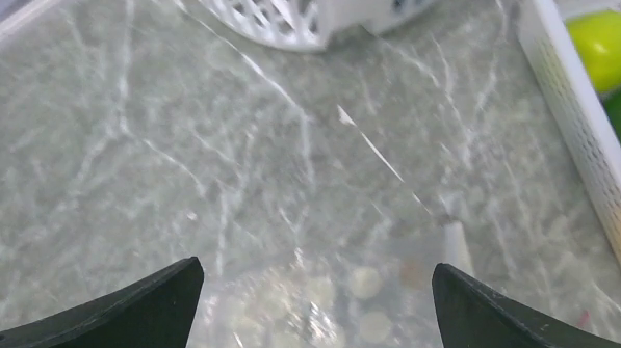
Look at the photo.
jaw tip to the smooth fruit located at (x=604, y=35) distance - 336 mm
